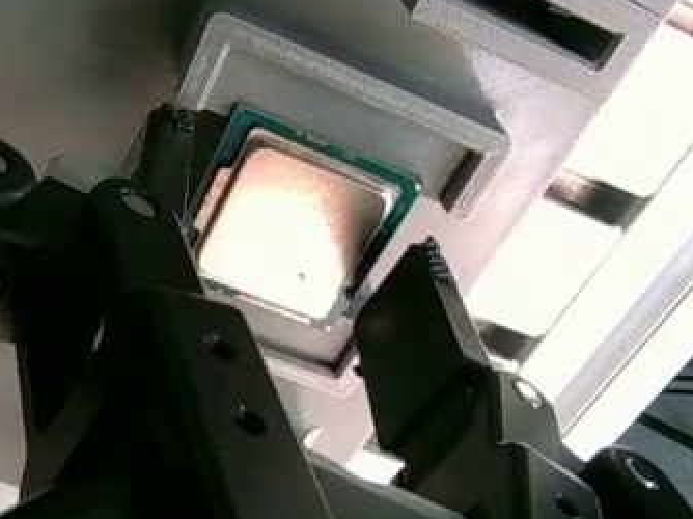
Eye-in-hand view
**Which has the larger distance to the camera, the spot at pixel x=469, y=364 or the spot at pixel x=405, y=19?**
the spot at pixel x=405, y=19

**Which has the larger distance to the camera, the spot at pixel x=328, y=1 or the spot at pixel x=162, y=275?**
the spot at pixel x=328, y=1

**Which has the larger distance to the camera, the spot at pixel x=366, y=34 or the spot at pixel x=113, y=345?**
the spot at pixel x=366, y=34

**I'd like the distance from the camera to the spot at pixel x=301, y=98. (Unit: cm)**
around 14.1 cm

